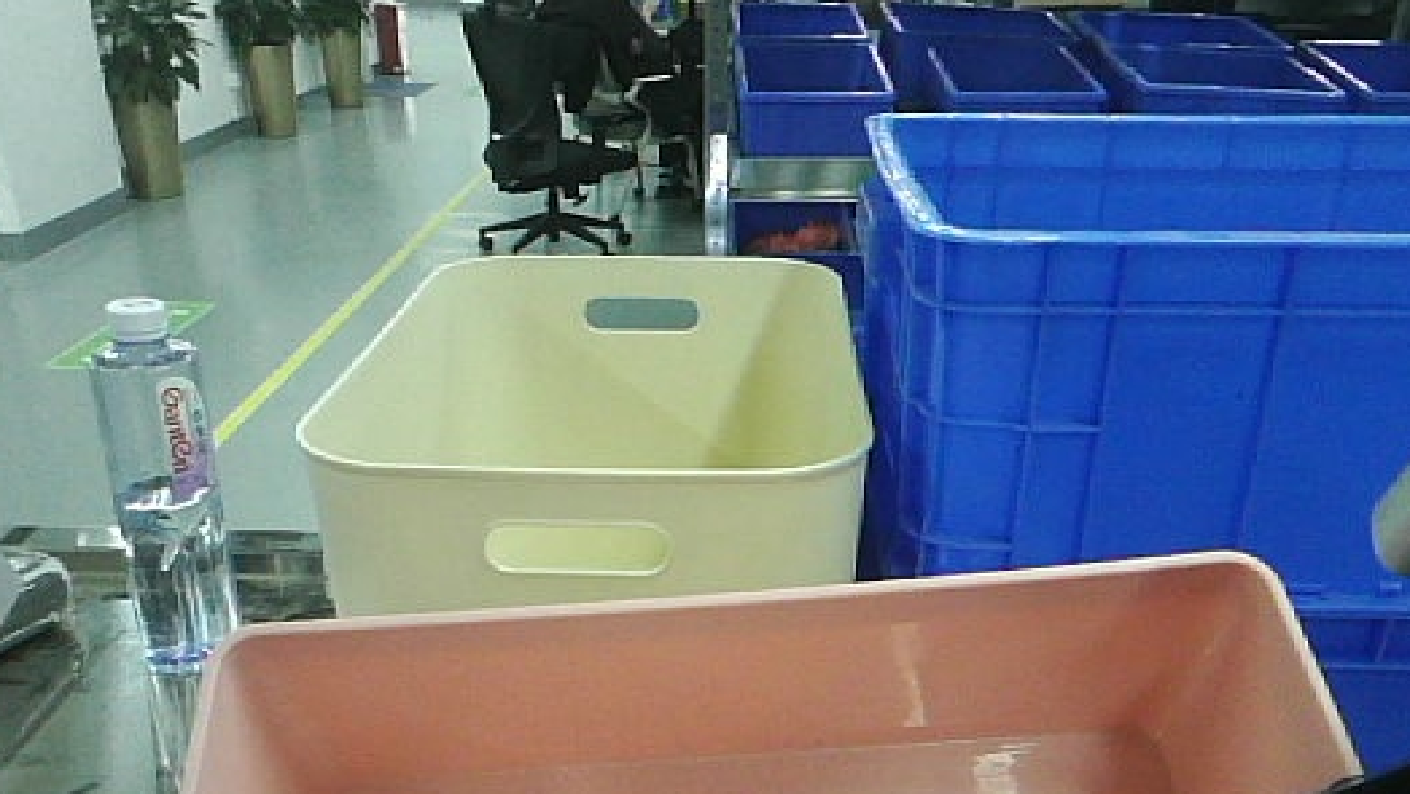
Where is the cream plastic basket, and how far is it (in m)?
(474, 431), 0.879 m
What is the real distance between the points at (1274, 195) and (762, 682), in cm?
55.2
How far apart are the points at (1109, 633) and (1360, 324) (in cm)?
20.3
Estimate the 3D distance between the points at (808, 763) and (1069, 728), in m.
0.094
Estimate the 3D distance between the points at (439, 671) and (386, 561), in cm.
15.7
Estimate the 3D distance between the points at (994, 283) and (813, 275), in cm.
32.4
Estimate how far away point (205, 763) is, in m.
0.380
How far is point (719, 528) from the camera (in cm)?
54.8
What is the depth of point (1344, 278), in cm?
52.0
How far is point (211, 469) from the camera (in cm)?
79.6
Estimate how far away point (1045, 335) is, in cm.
53.0
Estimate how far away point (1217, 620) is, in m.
0.421
